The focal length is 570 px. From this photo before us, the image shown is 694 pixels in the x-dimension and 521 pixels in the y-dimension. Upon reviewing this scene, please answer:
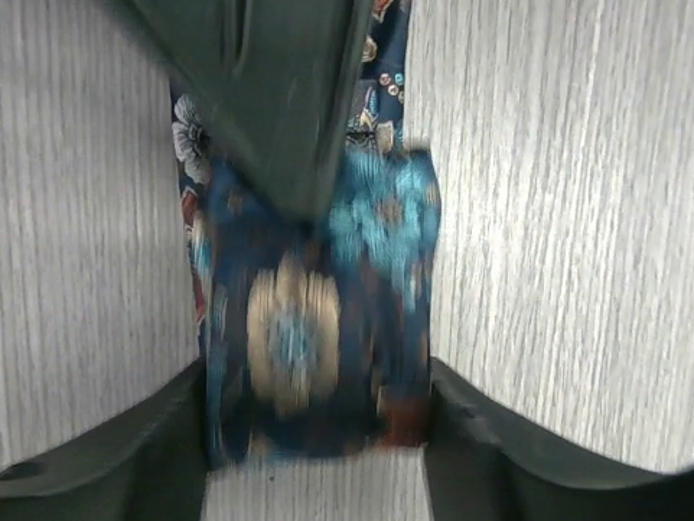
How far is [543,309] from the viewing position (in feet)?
0.560

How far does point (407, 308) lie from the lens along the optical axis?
0.120 m

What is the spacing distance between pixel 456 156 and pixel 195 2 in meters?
0.089

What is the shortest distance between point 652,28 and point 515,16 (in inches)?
1.57

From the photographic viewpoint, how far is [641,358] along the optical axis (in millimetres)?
175

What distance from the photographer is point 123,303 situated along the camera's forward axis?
0.528ft

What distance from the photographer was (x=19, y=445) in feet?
0.534

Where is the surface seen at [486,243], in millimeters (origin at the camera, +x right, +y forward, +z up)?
(41, 167, 5)

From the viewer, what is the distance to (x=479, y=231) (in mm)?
167

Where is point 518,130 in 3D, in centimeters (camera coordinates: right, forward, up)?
(4.9, 16.5, 3.7)

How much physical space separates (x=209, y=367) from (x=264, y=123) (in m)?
0.052

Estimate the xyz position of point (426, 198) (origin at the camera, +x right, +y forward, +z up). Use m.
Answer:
(0.017, 0.124, 0.013)

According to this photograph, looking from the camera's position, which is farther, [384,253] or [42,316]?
[42,316]

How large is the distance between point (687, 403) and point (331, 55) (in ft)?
0.513

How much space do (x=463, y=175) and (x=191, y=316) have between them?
0.088 m

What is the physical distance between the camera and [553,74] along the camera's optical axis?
0.164m

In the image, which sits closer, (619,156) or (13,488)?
(13,488)

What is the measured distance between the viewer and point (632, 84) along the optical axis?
16.6cm

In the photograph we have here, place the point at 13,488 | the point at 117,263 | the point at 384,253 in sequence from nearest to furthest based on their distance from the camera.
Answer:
the point at 13,488, the point at 384,253, the point at 117,263

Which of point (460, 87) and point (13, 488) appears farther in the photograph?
point (460, 87)

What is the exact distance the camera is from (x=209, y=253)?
0.121 m

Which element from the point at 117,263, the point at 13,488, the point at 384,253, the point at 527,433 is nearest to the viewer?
the point at 13,488

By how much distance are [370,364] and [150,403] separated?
4.4 cm
